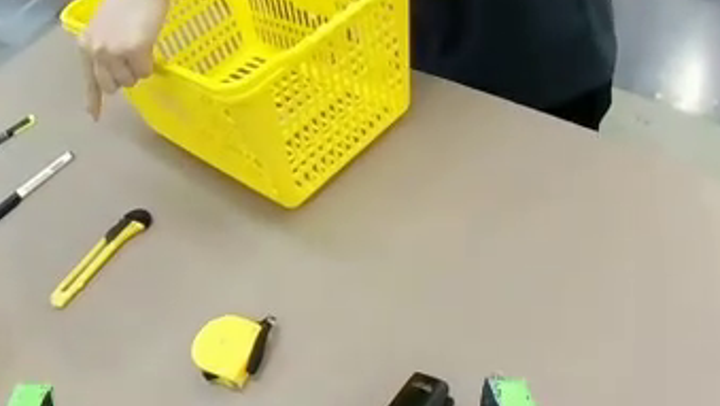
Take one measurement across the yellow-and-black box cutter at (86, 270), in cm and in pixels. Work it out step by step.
True size ≈ 14.4 cm
Opposite edges: (54, 304), (147, 210)
Apparent size = √((147 - 54)² + (304 - 210)²) = 132 px
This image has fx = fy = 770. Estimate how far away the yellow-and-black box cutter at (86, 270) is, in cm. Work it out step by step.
Depth = focal length × true size / apparent size = 770 × 14.4 / 132 = 84.0 cm
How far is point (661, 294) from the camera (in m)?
0.571
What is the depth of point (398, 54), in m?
0.764
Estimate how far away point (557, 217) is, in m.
0.667
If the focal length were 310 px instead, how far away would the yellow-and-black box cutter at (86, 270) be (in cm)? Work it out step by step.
Depth = focal length × true size / apparent size = 310 × 14.4 / 132 = 33.8 cm
